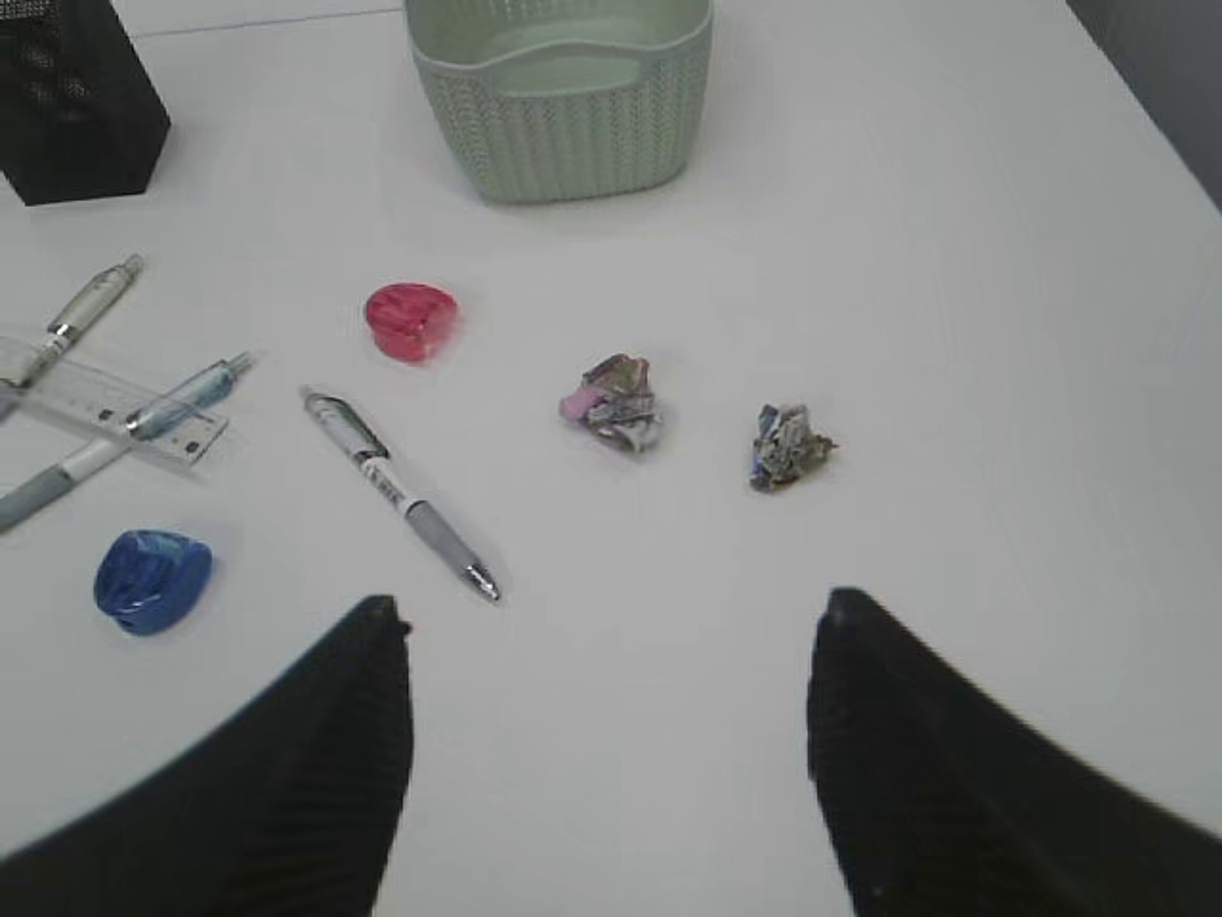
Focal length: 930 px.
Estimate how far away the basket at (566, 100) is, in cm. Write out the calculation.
Actual span ≈ 13.4 cm
Opposite edges: (430, 101), (701, 101)
Apparent span = 701 − 430 = 271 px
Distance from the camera = focal length × actual span / apparent span = 930 × 13.4 / 271 = 46.0 cm
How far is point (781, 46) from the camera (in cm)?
58.8
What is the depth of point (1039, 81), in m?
0.545
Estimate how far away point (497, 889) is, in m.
0.307
